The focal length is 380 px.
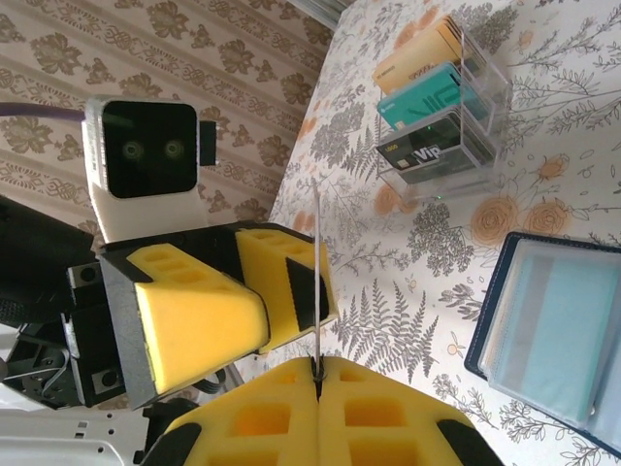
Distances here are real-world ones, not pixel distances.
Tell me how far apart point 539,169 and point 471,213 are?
6.2 cm

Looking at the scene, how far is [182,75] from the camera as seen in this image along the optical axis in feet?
2.317

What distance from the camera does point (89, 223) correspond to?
26.35 inches

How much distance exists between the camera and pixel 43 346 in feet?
0.795

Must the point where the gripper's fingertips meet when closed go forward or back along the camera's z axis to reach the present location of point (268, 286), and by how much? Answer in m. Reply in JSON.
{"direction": "forward", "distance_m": 0.063}

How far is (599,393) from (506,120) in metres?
0.207

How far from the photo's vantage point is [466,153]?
0.288 m

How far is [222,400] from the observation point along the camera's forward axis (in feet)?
0.232

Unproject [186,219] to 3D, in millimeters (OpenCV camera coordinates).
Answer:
(-62, -6, 187)

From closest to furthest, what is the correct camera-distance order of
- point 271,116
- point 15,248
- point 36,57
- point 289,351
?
point 15,248, point 289,351, point 36,57, point 271,116

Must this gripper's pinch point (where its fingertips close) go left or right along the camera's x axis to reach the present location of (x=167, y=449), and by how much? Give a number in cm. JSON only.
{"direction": "left", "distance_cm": 2.3}

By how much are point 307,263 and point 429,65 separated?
26.4 centimetres

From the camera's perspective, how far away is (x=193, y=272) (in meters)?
0.126

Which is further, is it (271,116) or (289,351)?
(271,116)

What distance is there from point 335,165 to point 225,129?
299 millimetres

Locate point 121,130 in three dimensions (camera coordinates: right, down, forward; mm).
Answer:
(-81, -43, 158)

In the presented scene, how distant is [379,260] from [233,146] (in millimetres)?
475

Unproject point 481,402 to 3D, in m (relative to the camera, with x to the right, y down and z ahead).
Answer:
(0.114, 0.115, 0.255)

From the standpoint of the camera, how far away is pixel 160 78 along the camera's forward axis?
2.265 feet

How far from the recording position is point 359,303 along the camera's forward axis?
40.8cm

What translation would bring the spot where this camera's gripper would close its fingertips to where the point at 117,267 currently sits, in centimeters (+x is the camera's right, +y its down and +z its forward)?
(-6.6, -2.4, 3.2)

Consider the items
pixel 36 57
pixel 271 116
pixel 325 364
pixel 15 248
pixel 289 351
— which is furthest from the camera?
pixel 271 116

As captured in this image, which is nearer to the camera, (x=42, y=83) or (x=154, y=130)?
(x=154, y=130)

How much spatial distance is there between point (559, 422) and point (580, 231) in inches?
4.49

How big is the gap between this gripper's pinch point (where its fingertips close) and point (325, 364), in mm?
10

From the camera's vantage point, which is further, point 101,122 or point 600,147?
point 600,147

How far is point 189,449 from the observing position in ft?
0.182
